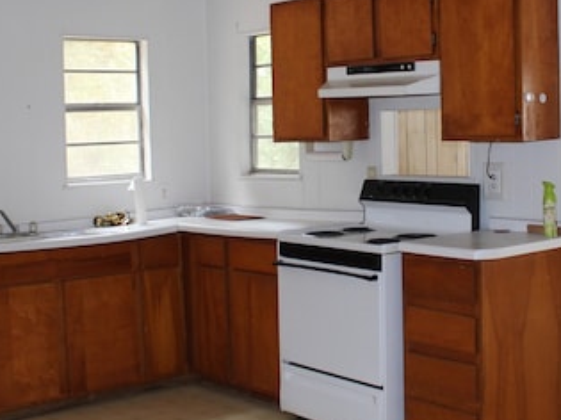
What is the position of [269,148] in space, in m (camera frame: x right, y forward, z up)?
(-0.07, 5.86, 0.40)

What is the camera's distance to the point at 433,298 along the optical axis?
12.7ft

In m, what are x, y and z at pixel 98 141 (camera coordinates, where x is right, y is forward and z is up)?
(-1.11, 5.75, 0.43)

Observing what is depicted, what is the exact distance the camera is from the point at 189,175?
611 cm

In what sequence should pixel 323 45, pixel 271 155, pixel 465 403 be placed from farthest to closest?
pixel 271 155 > pixel 323 45 > pixel 465 403

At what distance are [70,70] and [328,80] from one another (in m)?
1.73

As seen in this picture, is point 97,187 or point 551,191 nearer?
point 551,191

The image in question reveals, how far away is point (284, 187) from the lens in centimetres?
566

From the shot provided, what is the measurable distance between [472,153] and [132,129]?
7.84 feet

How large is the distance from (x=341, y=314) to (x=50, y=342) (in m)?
1.64

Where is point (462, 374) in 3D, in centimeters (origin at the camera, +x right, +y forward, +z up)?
(76, 376, -69)

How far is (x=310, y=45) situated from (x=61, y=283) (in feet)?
5.97

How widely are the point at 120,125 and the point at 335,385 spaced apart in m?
2.43

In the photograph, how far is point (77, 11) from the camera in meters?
5.55

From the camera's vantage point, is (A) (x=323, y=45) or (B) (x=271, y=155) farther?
(B) (x=271, y=155)

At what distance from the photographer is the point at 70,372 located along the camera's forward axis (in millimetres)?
4988

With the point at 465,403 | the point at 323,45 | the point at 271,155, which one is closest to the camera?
the point at 465,403

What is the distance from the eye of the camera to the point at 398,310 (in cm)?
406

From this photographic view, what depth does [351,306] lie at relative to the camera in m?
4.15

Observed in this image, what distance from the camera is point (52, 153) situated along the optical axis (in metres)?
5.49

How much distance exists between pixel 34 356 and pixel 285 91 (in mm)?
1914

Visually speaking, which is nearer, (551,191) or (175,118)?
(551,191)

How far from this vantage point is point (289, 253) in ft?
14.8
